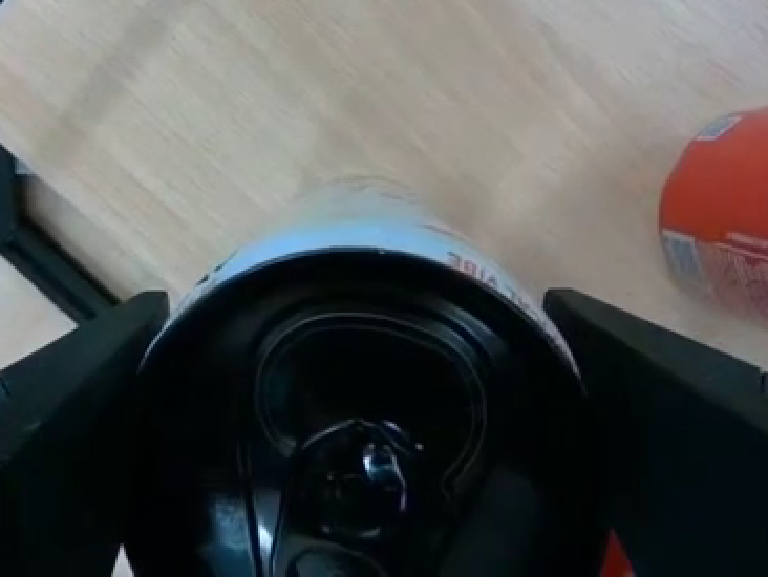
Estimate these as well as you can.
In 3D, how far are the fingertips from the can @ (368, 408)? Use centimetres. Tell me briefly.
The fingertips are 3.0 centimeters from the can @ (368, 408).
